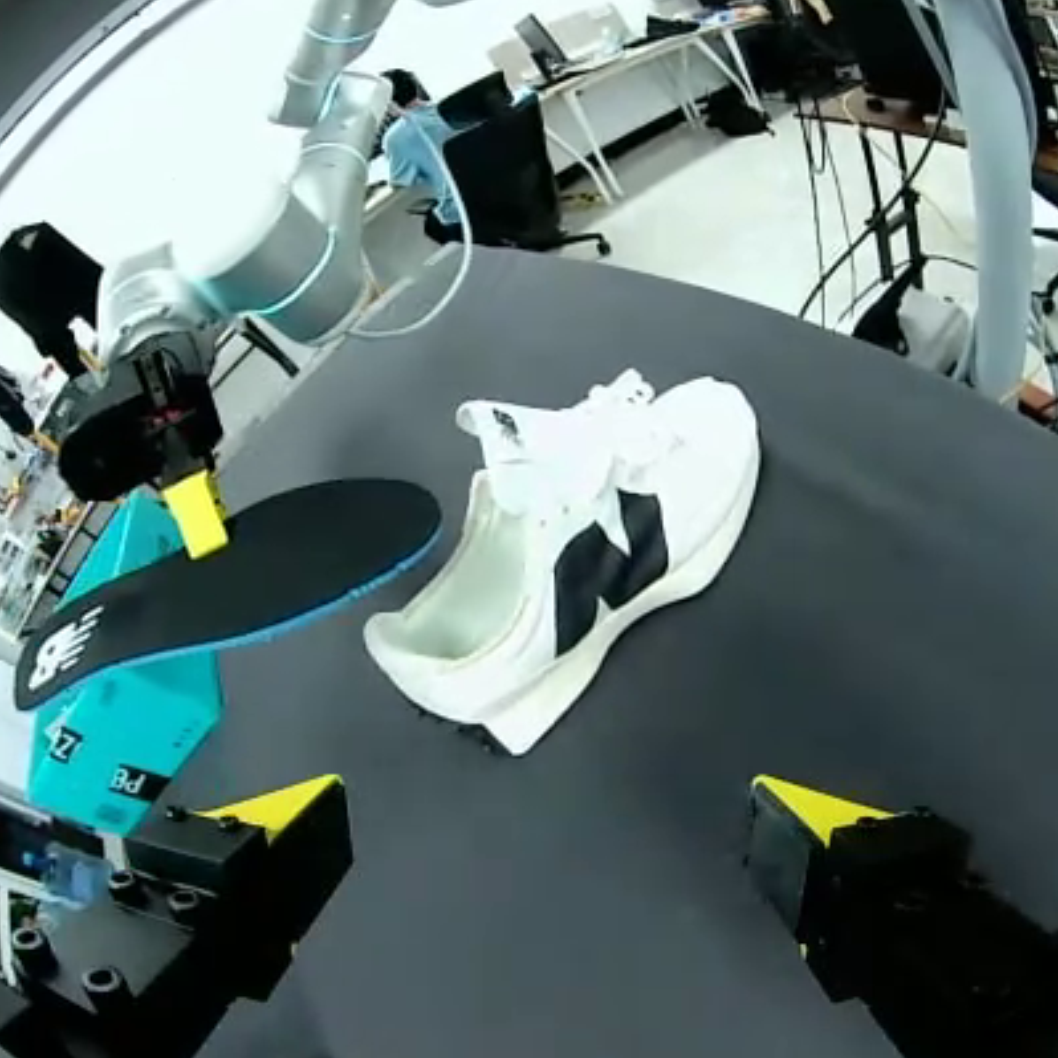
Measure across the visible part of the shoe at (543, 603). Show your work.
Actual span: about 24.1 cm
Edges: (488, 732), (640, 379)
Span in pixels = sqrt((640 - 488)^2 + (732 - 379)^2) = 384 px
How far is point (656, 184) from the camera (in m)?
2.512
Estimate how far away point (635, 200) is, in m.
2.490
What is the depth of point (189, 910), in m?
0.050
